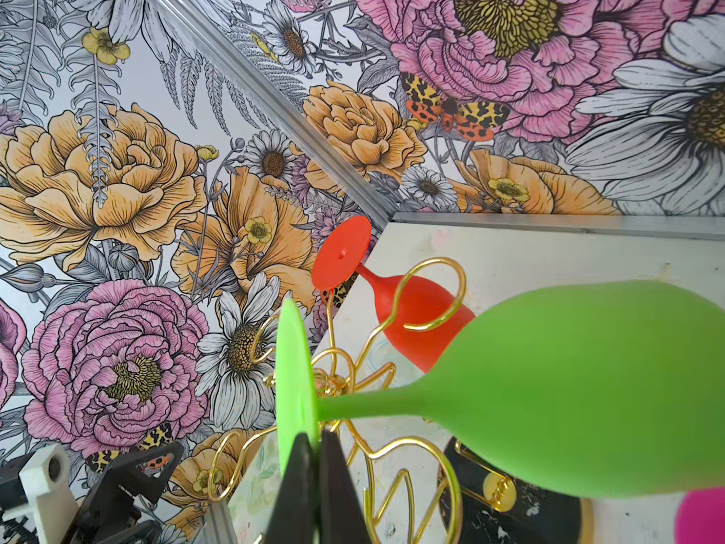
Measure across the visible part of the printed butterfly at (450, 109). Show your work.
Actual span ≈ 13.7 cm
Edge pixels: (407, 95), (500, 126)
Span in the image = sqrt((500 - 407)^2 + (126 - 95)^2) = 98 px
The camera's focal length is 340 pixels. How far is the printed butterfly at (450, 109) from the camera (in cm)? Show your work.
Depth = focal length * actual span / span in the image = 340 * 13.7 / 98 = 47.5 cm
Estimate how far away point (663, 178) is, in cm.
39.1
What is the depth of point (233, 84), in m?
0.71
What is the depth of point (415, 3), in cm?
39.3
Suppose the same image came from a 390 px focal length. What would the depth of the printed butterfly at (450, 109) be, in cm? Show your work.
Depth = focal length * actual span / span in the image = 390 * 13.7 / 98 = 54.5 cm
